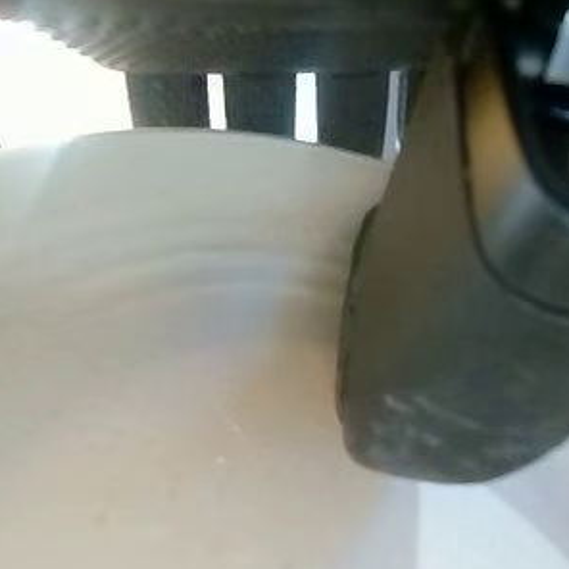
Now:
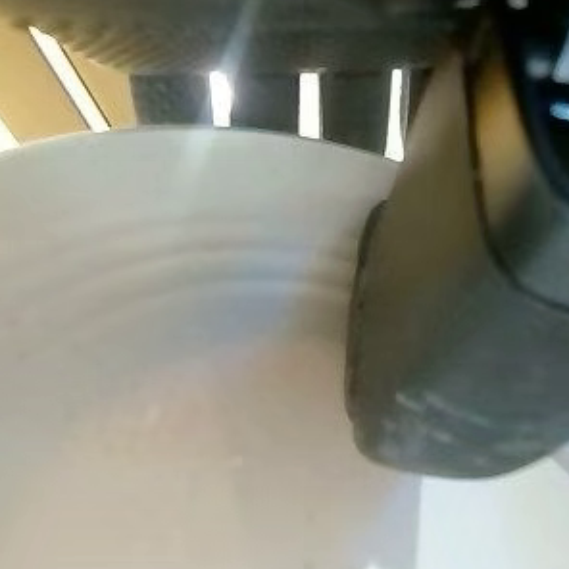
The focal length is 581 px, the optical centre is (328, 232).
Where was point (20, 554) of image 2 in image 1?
out of view
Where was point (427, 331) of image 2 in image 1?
on the gripper
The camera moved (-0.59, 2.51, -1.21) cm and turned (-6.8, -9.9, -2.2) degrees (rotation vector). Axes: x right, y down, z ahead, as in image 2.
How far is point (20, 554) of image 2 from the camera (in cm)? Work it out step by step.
In image 1: out of view, so can't triangulate
Depth by eye ≈ 8.9 cm
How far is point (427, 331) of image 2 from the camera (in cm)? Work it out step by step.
In image 1: it moves with the camera, so can't triangulate
Depth by eye ≈ 6.4 cm
